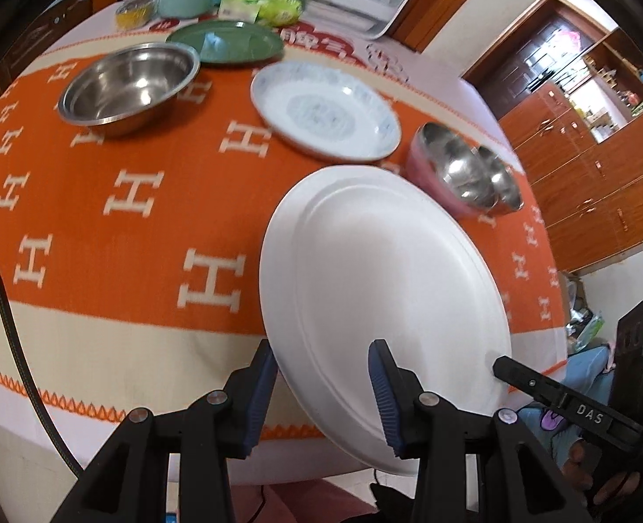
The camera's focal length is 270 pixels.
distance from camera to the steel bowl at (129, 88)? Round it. 8 inches from the camera.
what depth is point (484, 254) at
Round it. Maybe 13 inches.
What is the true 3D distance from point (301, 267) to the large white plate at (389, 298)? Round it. approx 3 inches
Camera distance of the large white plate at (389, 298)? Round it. Roughly 7 inches from the viewpoint.
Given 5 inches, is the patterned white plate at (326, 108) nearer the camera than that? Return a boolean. false
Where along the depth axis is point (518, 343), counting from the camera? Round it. 12 inches or so.
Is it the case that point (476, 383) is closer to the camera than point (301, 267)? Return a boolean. false
